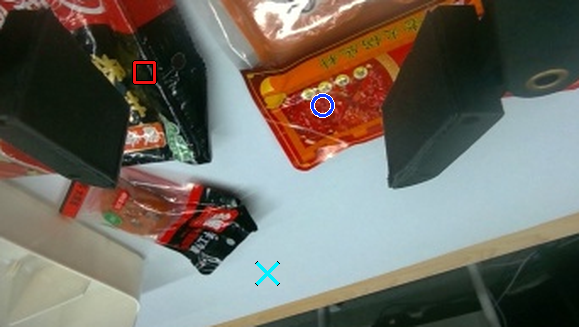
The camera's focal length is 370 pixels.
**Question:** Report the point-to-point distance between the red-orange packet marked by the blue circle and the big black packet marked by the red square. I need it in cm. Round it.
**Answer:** 11

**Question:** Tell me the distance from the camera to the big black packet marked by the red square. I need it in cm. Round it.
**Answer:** 20

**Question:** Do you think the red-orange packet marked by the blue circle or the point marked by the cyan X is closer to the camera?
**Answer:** red-orange packet marked by the blue circle

